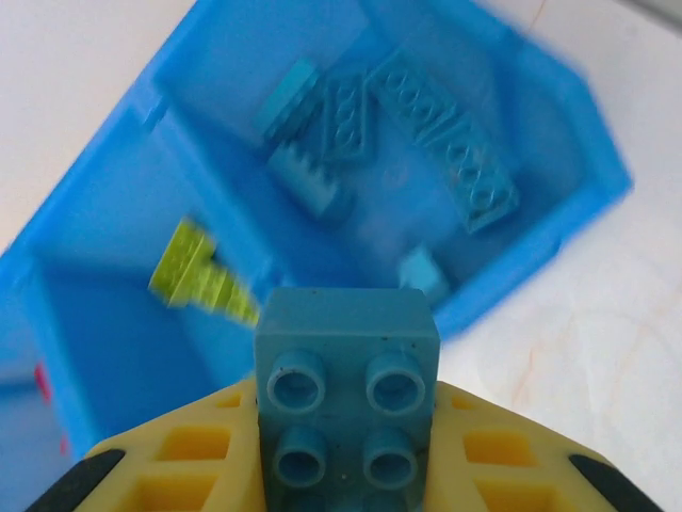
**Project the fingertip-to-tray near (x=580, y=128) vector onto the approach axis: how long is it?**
10.1 centimetres.

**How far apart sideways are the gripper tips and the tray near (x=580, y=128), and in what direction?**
Right 9.3 centimetres.

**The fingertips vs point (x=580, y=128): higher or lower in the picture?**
Lower.

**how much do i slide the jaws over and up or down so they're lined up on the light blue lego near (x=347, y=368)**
Right 0.0 centimetres, up 2.6 centimetres.

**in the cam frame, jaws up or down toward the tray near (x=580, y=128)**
Up.

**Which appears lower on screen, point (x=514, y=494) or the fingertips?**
Point (x=514, y=494).

